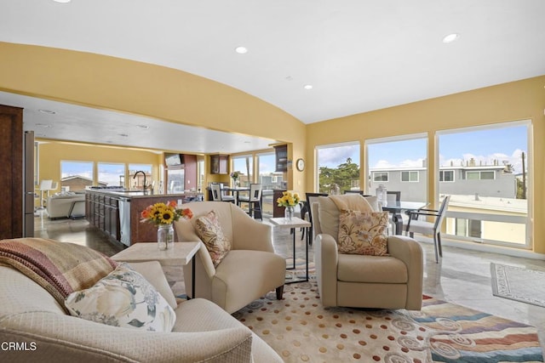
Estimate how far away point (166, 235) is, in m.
1.82
